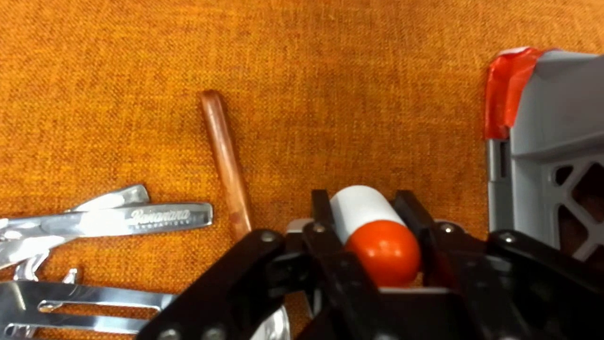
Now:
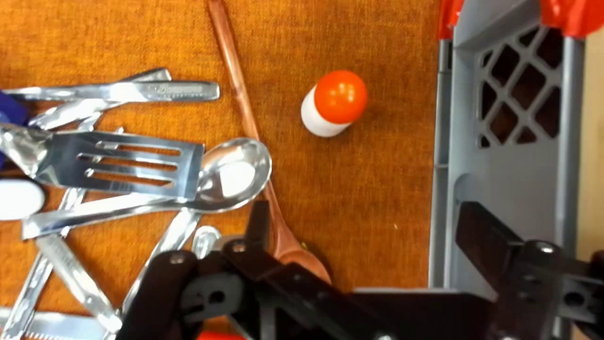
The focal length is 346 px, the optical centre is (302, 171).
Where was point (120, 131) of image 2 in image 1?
[73, 276]
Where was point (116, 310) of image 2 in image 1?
out of view
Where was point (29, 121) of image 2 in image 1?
out of view
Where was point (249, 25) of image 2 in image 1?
[254, 126]
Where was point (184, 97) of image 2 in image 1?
[164, 227]
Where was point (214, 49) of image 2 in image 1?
[208, 157]
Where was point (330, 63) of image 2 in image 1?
[358, 173]
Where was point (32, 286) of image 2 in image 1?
out of view
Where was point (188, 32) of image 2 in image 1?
[174, 136]
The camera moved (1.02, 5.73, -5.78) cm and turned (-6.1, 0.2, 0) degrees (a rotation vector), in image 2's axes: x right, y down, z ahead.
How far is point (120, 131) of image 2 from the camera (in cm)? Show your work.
Match in image 1: (73, 276)
Lens distortion: small
Without the rotation = (73, 276) rotated by (6.1, -0.2, 0) degrees = (77, 237)
Disparity in y = 237 − 131 = 106 px
Pixels from centre = 237 − 171 = 66 px
Depth = (focal length × move down − pixels from centre × move ahead) / disparity = (346 × 5.73 − 66 × (-5.78)) / 106 = (1982.58 − (-381.48)) / 106 = 2364.06 / 106 = 22.3 cm
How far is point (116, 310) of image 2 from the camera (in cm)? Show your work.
Match in image 1: out of view, so can't triangulate
Depth by eye ≈ 22.6 cm
